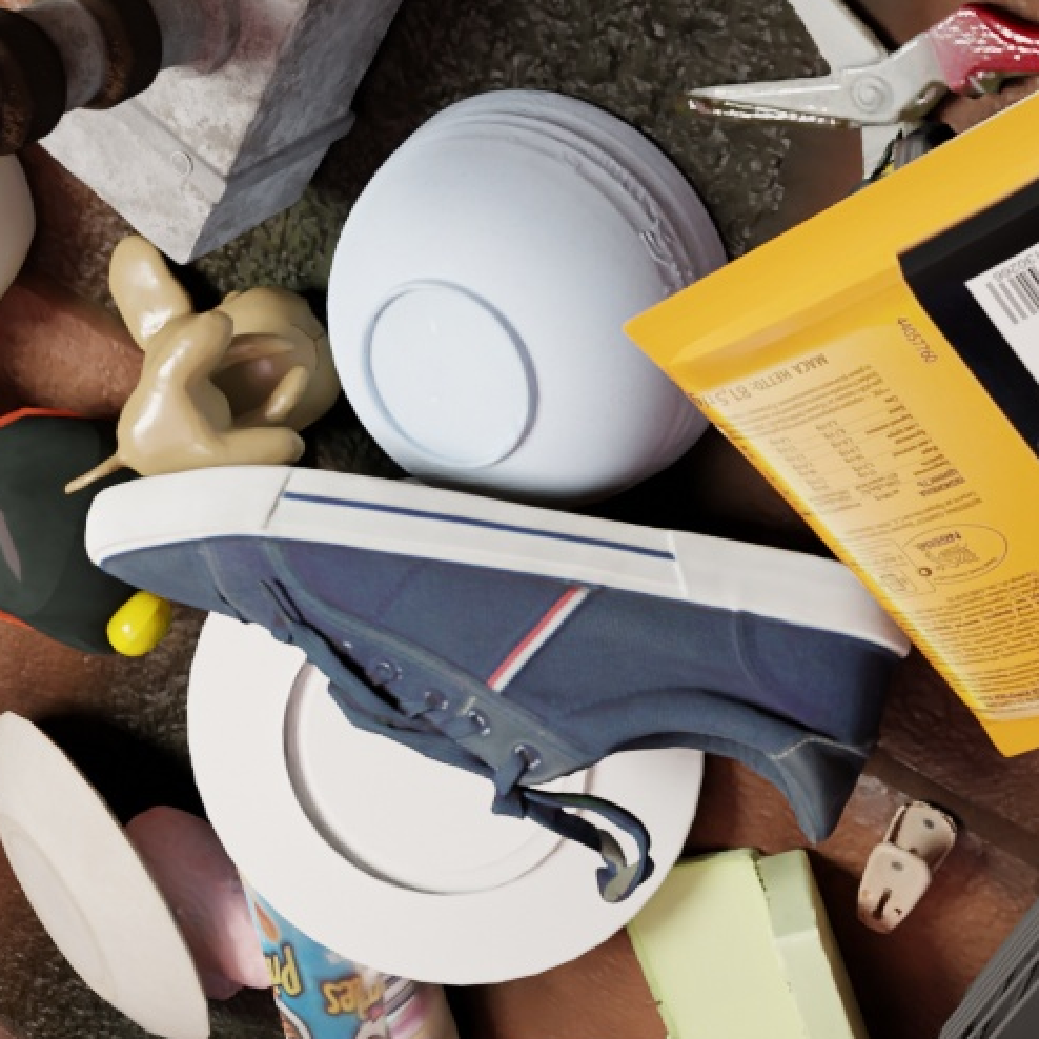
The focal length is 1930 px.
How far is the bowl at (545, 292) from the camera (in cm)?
66.3
